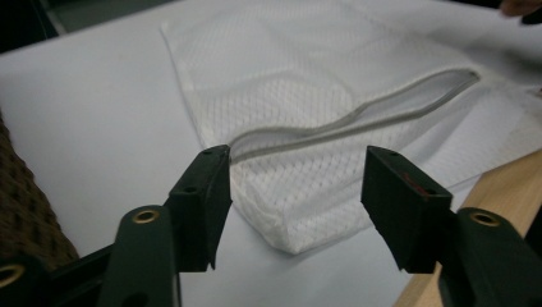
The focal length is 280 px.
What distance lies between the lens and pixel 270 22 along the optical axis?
38.4 centimetres

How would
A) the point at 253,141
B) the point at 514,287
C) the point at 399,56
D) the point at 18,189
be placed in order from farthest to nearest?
the point at 399,56 → the point at 253,141 → the point at 18,189 → the point at 514,287

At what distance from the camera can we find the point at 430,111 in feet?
0.793

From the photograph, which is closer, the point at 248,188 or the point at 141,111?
the point at 248,188

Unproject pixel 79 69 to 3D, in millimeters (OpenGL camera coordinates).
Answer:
(-224, 99, -323)

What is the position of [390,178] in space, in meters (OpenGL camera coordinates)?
(0.036, -0.007, -0.084)

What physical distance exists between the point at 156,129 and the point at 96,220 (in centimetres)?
9.0

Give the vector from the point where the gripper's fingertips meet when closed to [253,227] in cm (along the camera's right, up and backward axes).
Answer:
(-2.1, -3.9, -6.2)

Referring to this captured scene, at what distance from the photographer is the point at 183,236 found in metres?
0.073

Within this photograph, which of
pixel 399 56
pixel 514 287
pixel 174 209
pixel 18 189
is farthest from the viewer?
pixel 399 56

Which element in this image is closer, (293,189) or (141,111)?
(293,189)

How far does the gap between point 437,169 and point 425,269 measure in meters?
0.150

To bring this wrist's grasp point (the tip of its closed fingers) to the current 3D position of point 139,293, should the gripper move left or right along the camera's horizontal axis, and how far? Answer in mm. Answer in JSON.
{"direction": "left", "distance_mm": 32}

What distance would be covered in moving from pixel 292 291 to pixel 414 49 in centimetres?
30.2

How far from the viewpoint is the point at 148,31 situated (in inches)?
15.32

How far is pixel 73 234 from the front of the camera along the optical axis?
17.6cm

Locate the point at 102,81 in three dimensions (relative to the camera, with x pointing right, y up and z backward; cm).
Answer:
(-18.5, 8.0, -30.3)

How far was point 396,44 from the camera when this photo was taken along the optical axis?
32.9cm

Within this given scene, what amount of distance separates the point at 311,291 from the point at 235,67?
24.0 cm

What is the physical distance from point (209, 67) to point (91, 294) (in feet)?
0.929

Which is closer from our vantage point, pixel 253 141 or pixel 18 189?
pixel 18 189

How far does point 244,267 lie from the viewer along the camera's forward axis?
0.159 meters

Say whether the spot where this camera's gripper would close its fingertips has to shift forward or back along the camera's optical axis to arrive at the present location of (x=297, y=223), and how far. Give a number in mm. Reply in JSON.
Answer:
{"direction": "forward", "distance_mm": 63}

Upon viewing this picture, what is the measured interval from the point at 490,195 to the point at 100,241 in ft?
0.843

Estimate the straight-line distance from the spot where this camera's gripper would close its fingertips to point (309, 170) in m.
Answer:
0.092

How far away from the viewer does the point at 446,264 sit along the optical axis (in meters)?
0.068

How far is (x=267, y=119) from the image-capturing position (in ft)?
0.803
